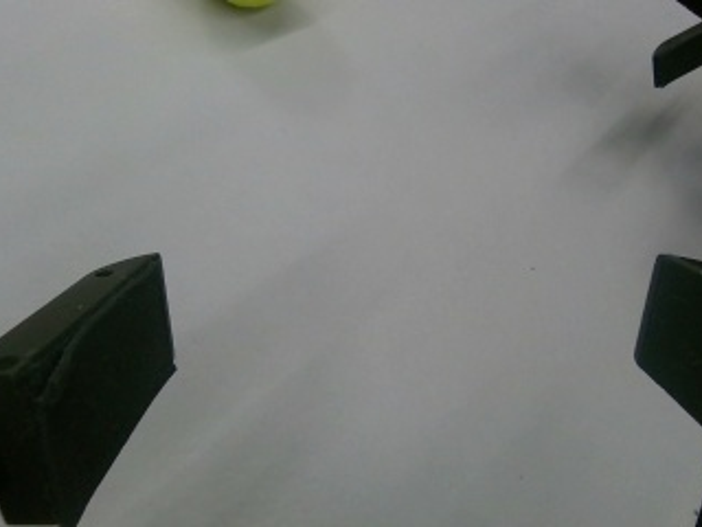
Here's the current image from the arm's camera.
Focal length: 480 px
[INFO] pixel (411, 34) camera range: 11.7 in
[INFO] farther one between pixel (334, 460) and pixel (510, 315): pixel (510, 315)
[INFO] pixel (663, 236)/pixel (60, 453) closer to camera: pixel (60, 453)
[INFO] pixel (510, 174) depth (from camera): 10.3 in
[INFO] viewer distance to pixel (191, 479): 6.1 in
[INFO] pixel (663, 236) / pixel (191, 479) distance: 10.8 in
